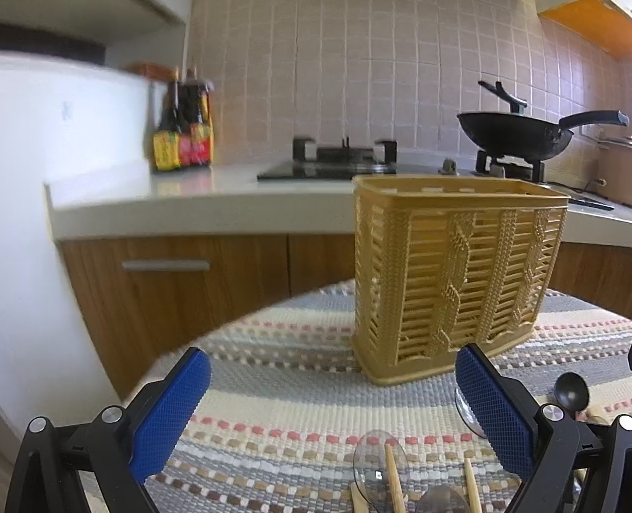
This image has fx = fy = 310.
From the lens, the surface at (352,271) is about thirty-nine centimetres away.
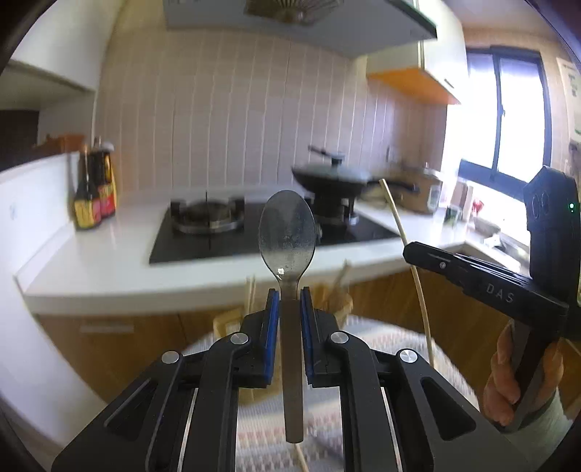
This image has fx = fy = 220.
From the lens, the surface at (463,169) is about one hundred sixteen centimetres away.
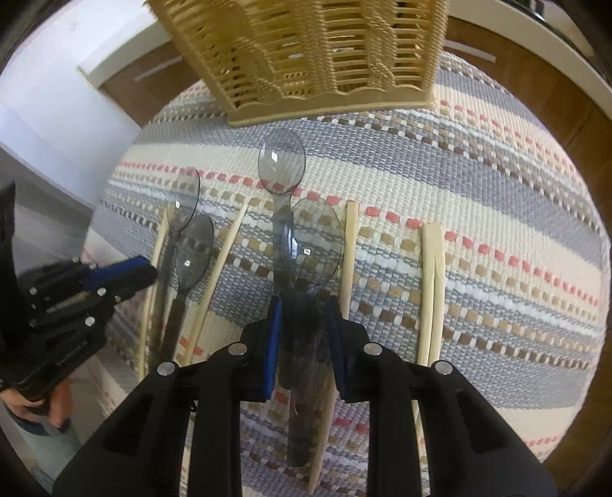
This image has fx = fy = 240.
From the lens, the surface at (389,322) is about twelve centimetres away.
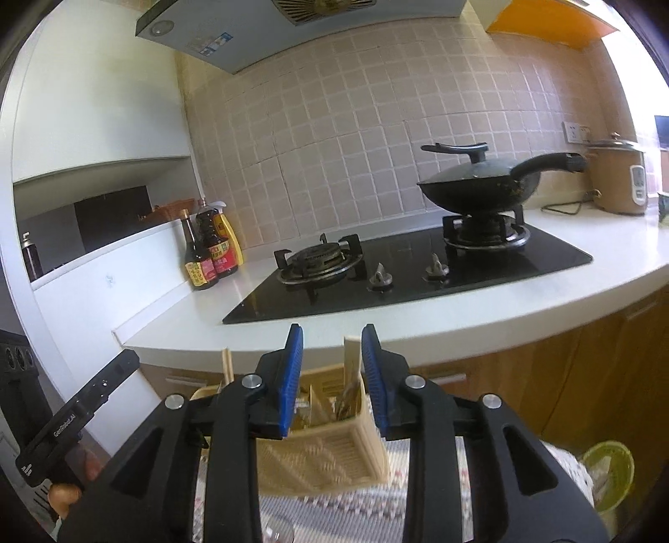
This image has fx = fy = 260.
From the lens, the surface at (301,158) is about eighty-three centimetres away.
